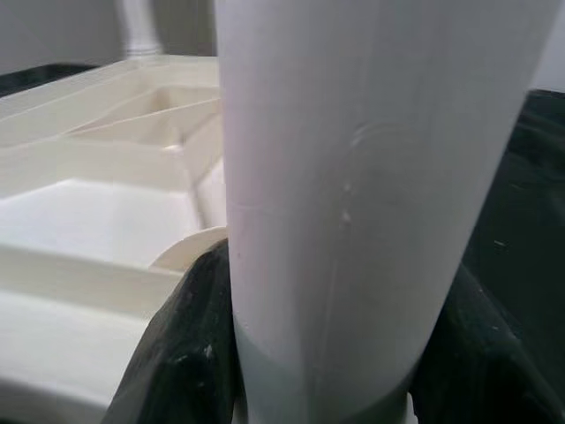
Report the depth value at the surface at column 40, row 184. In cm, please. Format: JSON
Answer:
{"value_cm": 25.5}
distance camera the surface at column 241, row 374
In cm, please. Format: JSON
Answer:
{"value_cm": 6.5}
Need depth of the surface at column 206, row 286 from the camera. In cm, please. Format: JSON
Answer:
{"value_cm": 6.3}
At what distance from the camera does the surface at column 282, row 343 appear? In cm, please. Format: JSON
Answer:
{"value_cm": 5.7}
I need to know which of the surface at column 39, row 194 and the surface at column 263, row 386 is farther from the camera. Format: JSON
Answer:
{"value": "surface at column 39, row 194"}
